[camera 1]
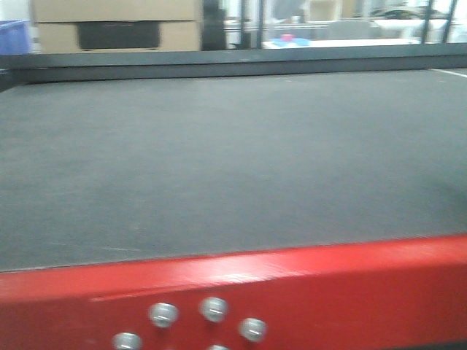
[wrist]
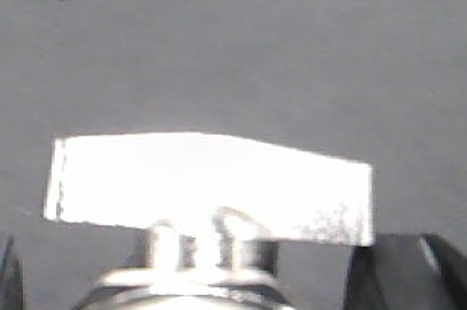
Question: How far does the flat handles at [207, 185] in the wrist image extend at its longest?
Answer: 49 mm.

